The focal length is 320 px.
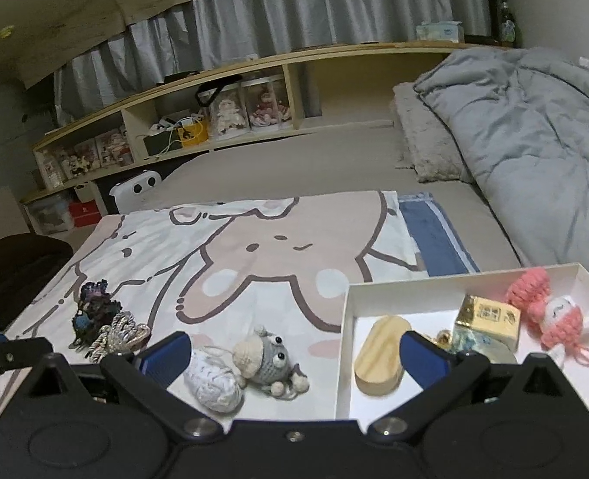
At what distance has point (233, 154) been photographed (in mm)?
1072

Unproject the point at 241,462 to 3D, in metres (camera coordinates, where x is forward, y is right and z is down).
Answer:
(0.045, -0.009, 0.038)

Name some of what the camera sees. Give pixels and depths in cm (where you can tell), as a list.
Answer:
- pink crochet doll (552, 311): 25.0 cm
- white tray (345, 334): 31.0 cm
- dark chair (8, 270)
- gold box (489, 315): 29.5 cm
- grey crochet mouse (262, 359): 29.7 cm
- grey duvet (543, 138): 46.9 cm

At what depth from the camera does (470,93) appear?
0.618 meters

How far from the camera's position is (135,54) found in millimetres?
1295

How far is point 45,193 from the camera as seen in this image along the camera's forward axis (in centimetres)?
140.1

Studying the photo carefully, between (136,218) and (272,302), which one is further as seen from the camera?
(136,218)

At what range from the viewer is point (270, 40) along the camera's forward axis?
1230mm

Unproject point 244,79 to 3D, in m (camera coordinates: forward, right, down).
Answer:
(1.130, -0.191, -0.615)

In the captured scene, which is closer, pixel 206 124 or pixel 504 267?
pixel 504 267

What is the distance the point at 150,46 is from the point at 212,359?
5.116 ft

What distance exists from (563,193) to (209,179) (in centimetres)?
85.8

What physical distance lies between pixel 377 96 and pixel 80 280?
48.67 inches

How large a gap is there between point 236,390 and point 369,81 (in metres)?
1.271

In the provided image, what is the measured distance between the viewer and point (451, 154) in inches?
27.10

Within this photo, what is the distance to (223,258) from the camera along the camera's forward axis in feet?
1.742

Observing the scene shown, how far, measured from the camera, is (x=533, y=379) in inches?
2.63

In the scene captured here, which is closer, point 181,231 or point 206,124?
point 181,231
